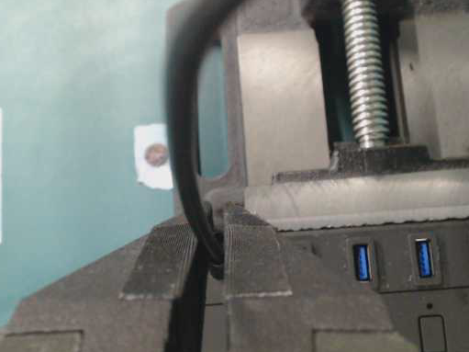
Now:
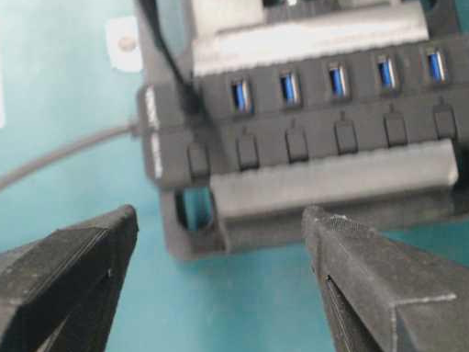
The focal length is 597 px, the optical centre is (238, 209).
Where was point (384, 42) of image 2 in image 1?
out of view
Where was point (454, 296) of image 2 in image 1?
on the gripper
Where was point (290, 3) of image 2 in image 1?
[366, 145]
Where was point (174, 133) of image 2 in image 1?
[214, 307]
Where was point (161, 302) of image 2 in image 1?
out of view
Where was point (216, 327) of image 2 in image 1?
out of view
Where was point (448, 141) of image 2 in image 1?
out of view
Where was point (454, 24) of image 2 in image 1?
out of view
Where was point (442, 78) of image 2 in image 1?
out of view
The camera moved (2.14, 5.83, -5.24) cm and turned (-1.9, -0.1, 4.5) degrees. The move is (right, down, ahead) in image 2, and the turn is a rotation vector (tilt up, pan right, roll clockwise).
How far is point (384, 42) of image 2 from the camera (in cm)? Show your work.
Match in image 1: out of view, so can't triangulate
Depth ≈ 25.4 cm
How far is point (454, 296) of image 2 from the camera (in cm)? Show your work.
Match in image 1: it moves with the camera, so can't triangulate
Depth ≈ 8.9 cm
